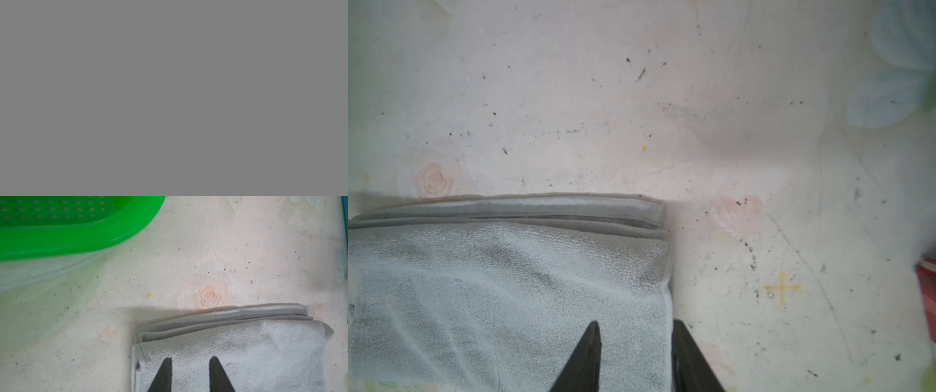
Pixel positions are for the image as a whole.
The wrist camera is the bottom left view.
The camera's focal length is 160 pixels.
sideways and up-down TCP shift to the green basket at (69, 239) - left 68 mm and up 65 mm
forward gap from the fingertips along the gripper's axis to the green basket at (69, 239) - 29 mm
